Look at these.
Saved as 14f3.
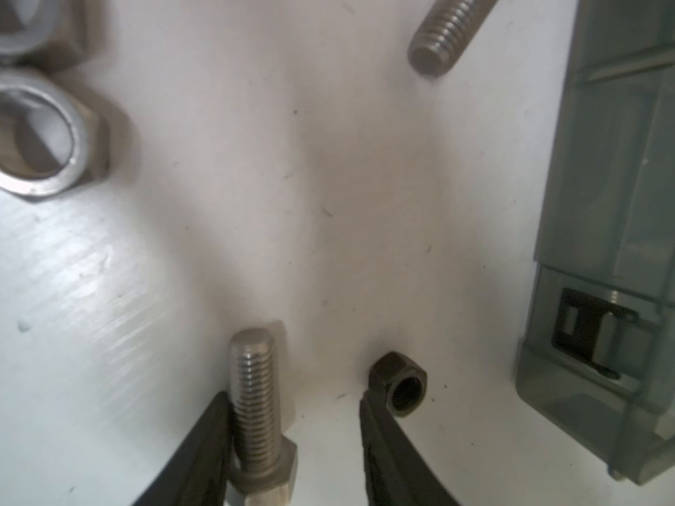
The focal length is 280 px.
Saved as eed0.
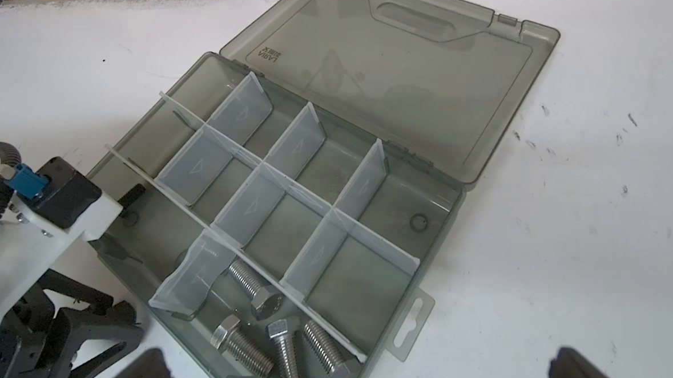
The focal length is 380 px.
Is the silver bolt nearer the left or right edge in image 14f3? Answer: right
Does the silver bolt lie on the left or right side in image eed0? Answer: left
